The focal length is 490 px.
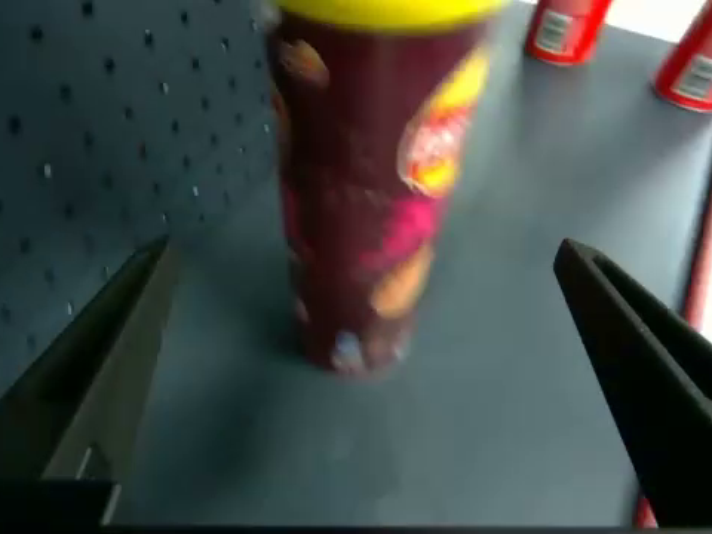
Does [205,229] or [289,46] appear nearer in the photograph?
[289,46]

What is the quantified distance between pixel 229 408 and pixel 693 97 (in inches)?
17.97

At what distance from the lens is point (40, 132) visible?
0.206 metres

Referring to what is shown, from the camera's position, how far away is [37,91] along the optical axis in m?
0.198

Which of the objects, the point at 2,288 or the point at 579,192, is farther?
the point at 579,192

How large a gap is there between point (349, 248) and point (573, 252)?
0.082m

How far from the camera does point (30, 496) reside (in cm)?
5.9

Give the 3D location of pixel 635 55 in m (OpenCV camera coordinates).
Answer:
(0.275, -0.209, 0.494)

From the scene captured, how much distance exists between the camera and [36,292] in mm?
242

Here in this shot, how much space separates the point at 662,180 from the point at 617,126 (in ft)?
0.224

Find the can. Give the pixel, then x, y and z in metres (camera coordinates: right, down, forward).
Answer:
[373,193], at (0.005, -0.024, 0.160)

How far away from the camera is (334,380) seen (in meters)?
0.274

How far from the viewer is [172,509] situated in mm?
232

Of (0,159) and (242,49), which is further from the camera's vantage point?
(242,49)

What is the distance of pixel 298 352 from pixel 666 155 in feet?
1.093

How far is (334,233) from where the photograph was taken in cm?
17.8

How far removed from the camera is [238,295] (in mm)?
307

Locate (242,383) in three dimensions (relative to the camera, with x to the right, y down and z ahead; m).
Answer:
(-0.064, 0.066, 0.272)
